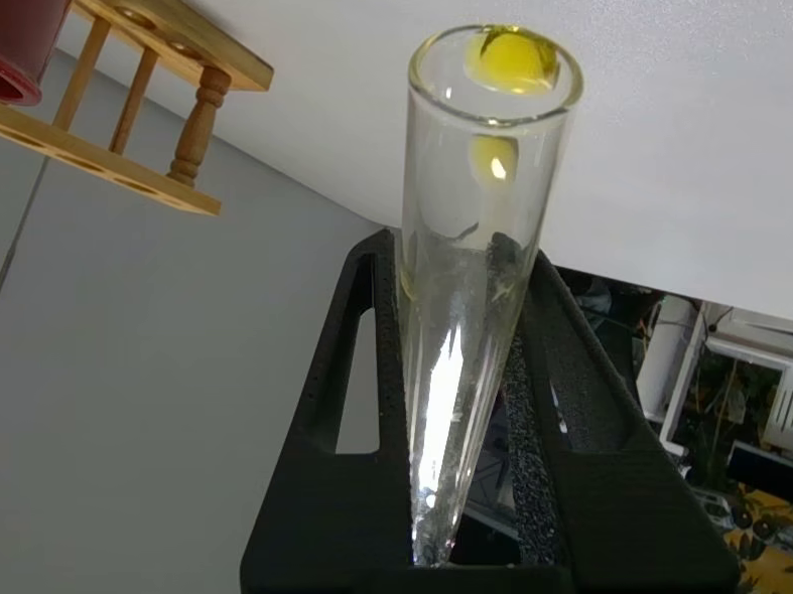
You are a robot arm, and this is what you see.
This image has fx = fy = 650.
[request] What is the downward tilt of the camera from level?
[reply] Around 2°.
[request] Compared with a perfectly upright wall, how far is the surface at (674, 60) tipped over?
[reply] Around 90°.
